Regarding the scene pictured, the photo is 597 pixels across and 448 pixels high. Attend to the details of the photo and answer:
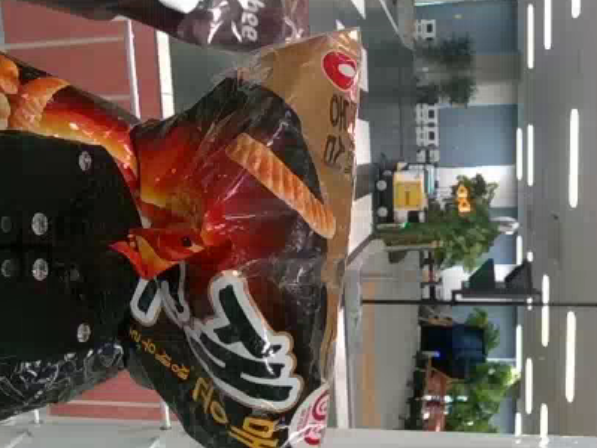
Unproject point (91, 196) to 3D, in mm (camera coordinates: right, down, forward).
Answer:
(-52, -7, 154)

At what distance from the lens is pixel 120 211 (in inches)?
6.65

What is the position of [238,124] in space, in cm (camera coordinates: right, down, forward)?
(-1.8, -3.0, 18.2)

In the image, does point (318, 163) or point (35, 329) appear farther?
point (318, 163)

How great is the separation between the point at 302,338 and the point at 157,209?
6.3 centimetres

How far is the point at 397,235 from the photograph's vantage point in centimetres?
732.8

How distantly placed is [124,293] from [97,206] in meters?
0.029

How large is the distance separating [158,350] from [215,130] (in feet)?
0.231

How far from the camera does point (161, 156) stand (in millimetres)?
203

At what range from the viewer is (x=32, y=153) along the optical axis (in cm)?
13.2

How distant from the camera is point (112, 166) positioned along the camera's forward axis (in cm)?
16.3

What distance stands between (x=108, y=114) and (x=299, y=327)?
11.0cm

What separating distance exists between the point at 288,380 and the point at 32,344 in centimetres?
7.1

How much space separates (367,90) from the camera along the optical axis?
657.8 cm

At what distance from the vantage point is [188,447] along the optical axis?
293mm

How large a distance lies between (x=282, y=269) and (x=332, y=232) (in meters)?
0.021

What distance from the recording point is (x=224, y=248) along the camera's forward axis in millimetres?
168

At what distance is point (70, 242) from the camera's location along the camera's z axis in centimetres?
14.6

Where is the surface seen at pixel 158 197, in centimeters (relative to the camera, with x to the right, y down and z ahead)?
(-4.5, -0.8, 19.3)

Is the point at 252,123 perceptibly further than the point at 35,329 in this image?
Yes

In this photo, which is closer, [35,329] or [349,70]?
[35,329]
